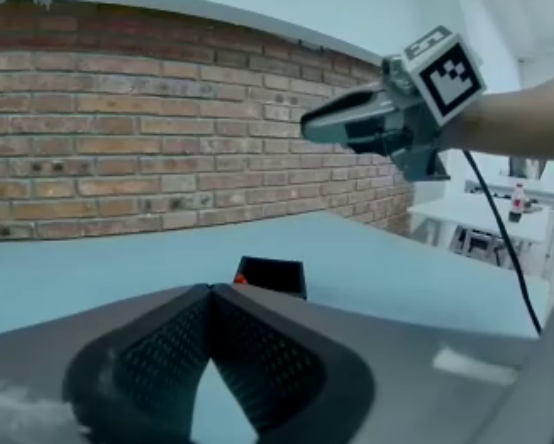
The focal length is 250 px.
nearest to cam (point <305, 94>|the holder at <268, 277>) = the holder at <268, 277>
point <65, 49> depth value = 39.1 centimetres
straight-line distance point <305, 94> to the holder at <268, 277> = 75.4 centimetres
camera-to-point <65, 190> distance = 51.2 centimetres
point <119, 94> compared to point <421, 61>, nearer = point <421, 61>
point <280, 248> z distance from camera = 70.7 centimetres
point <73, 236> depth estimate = 56.0 centimetres
